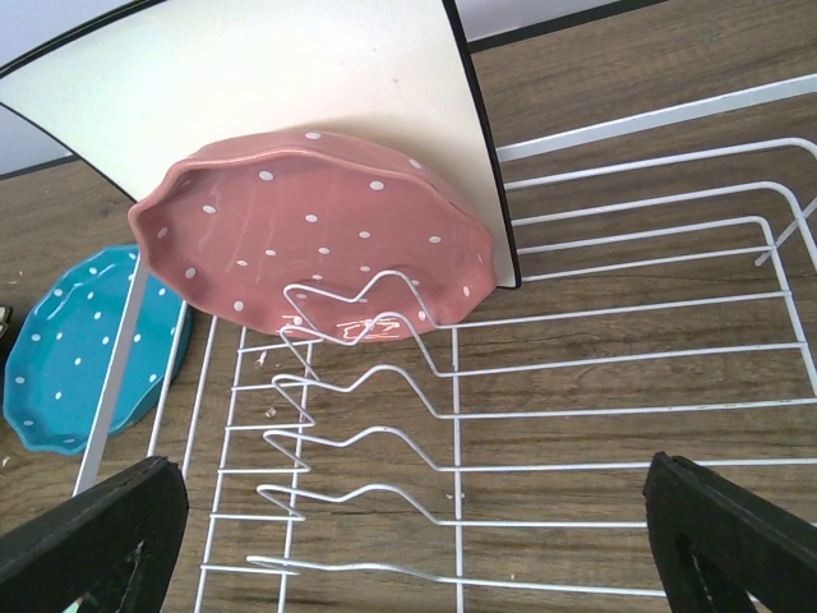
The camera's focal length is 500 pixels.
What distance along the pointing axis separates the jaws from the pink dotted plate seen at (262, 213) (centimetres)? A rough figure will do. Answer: 18
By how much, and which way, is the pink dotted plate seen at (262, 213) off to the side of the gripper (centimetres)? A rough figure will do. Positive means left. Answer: +8
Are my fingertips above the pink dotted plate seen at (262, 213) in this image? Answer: no
